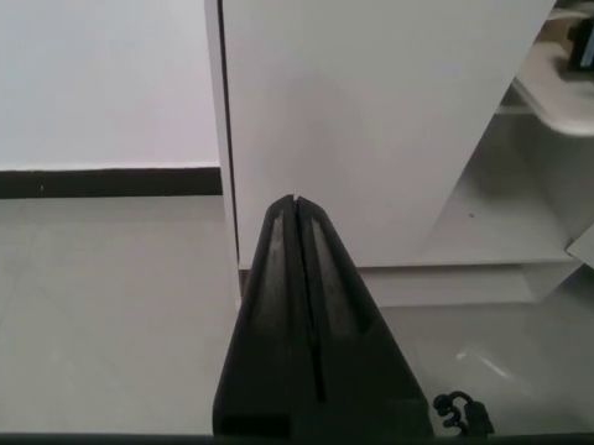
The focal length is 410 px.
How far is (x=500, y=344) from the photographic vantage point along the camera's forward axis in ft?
1.899

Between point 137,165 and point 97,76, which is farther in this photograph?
point 137,165

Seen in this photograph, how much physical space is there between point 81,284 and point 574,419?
683 millimetres

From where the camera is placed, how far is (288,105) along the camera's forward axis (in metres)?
0.309

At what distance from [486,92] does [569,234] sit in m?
0.299

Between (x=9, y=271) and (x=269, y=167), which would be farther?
(x=9, y=271)

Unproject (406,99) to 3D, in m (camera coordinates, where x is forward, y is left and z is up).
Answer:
(0.316, -0.082, 0.094)

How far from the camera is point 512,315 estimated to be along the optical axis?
1.992 ft

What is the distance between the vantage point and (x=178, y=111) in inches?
22.46

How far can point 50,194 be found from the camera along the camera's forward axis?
25.43 inches

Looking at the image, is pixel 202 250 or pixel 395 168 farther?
pixel 202 250

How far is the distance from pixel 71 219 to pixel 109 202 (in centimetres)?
6.7

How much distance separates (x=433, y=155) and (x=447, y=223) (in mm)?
194

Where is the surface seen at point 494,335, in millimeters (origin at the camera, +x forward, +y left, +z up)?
(586, -274, -159)

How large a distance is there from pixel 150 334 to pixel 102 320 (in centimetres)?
7.3

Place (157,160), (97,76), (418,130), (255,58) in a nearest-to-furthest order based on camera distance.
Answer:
(255,58) < (418,130) < (97,76) < (157,160)

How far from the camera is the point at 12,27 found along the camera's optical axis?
463mm

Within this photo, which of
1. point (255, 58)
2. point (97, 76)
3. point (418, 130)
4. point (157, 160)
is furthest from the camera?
point (157, 160)

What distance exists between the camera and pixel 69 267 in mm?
586

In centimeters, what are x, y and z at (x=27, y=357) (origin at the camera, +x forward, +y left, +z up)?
(50.3, 35.8, -18.0)

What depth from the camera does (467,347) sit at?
0.572 m

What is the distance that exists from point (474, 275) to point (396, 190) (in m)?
0.295

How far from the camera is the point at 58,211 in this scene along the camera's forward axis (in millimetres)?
642
